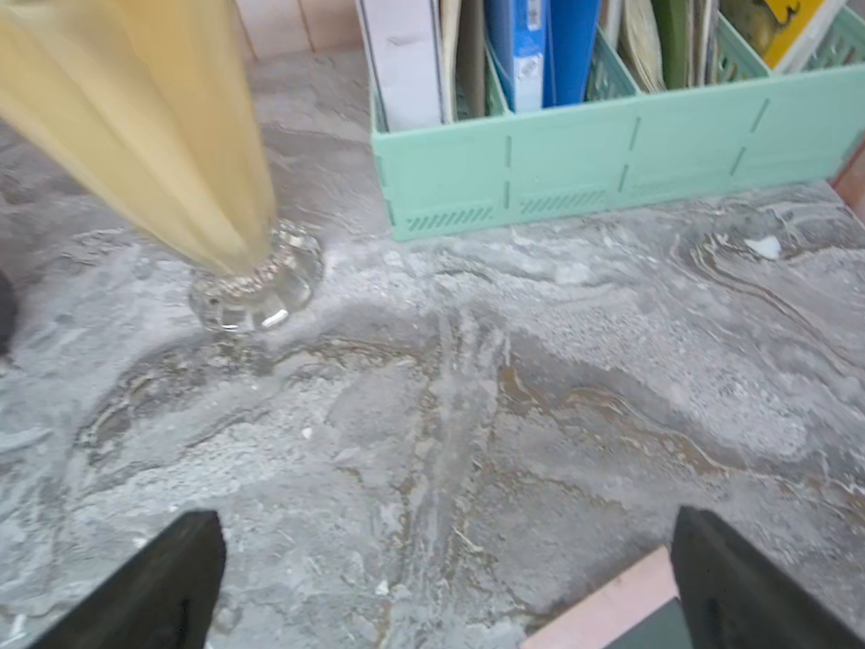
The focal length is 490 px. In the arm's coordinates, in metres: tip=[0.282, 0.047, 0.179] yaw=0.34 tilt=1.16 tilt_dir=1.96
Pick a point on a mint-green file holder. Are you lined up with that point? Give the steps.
Mint-green file holder: at (628, 148)
Going straight down, the gripper lands at: (493, 629)
Gap right in the image: about 0.100 m
Gap up in the image: about 0.230 m
Image right, in the arm's axes = (cos(yaw), sin(yaw)) = (cos(0.34), sin(0.34)) = (0.943, 0.333)
Image up, in the arm's axes = (-sin(yaw), cos(yaw)) = (-0.333, 0.943)
Move = gap right * image right + gap up * image up = 0.100 * (0.943, 0.333) + 0.230 * (-0.333, 0.943) = (0.018, 0.250) m
Target = tip + move = (0.282, 0.047) + (0.018, 0.250) = (0.300, 0.297) m
Distance to move = sqrt(0.018^2 + 0.250^2) = 0.251 m
Lined up (within 0.02 m)? 0.251 >= 0.02, so no
